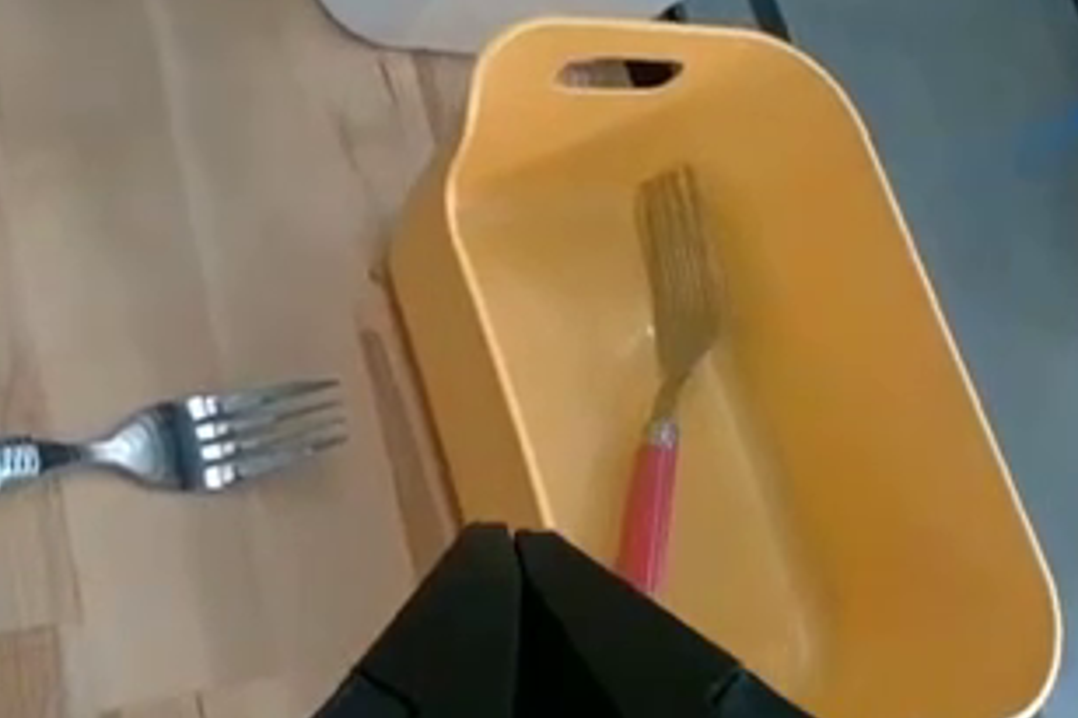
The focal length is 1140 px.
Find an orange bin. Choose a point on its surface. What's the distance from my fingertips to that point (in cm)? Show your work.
Where the fingertips would meet: pixel (527, 569), depth ~ 10.9 cm
Orange bin: pixel (859, 572), depth ~ 35.4 cm
Forward = object depth - fingertip depth = 35.4 - 10.9 = 24.5 cm
Right of the fingertips ~ 12.7 cm
Down from the fingertips ~ 4.3 cm
Total distance = sqrt(forward**2 + right**2 + down**2) = sqrt(24.5**2 + 12.7**2 + 4.3**2) = 27.9 cm
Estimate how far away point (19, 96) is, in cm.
30.3
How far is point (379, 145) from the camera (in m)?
0.357
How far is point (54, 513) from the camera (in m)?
0.269
